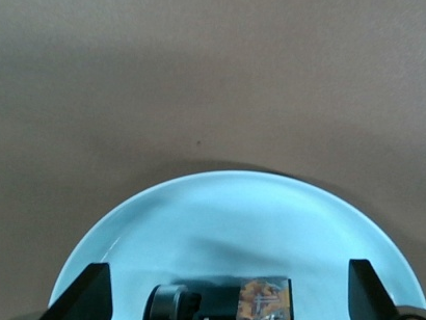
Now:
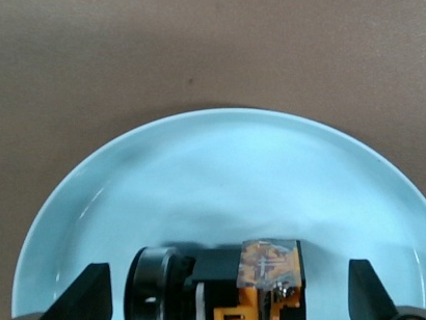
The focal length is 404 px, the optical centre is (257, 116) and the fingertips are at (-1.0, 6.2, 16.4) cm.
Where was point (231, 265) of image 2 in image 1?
[231, 302]
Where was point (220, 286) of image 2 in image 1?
out of view
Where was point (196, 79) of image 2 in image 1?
[203, 141]
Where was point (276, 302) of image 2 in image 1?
out of view
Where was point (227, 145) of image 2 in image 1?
[229, 199]
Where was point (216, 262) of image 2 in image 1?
[219, 299]
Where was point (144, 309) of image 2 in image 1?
out of view
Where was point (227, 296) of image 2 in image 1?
out of view
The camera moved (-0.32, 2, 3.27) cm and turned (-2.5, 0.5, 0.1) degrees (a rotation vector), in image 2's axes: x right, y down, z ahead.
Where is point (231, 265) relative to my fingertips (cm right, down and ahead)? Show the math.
In image 1: (231, 302)
Lens distortion: small
With the camera's turn undone = (231, 302) rotated by (2.5, -0.5, -0.1) degrees = (228, 281)
Shift in y = 281 - 265 = 16 px
Pixels from centre = 281 - 116 = 165 px
Depth = (focal length × move down - pixels from centre × move ahead) / shift = (404 × 2 - 165 × 3.27) / 16 = (808 - 539.55) / 16 = 268.45 / 16 = 16.8 cm
Right of the camera = (x - centre x) × depth / focal length = (231 - 257) × 16.8 / 404 = -1.1 cm
Down from the camera = (y - centre y) × depth / focal length = (265 - 116) × 16.8 / 404 = 6.2 cm
Offset = (right, down, depth) - fingertips = (-1.1, 6.2, 16.8) - (-1.0, 6.2, 16.4) = (-0.1, 0.0, 0.4) cm
If I closed now, would that point be between the fingertips? yes
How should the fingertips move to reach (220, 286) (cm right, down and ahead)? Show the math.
In image 1: out of view, so can't triangulate
Estimated depth ≈ 14.9 cm
Right of the camera = (x - centre x) × depth / focal length = (220 - 257) × 14.9 / 404 = -1.4 cm
Down from the camera = (y - centre y) × depth / focal length = (286 - 116) × 14.9 / 404 = 6.3 cm
Offset = (right, down, depth) - fingertips = (-1.4, 6.3, 14.9) - (-1.0, 6.2, 16.4) = (-0.4, 0.1, -1.5) cm
If I closed now, would that point be between the fingertips? yes
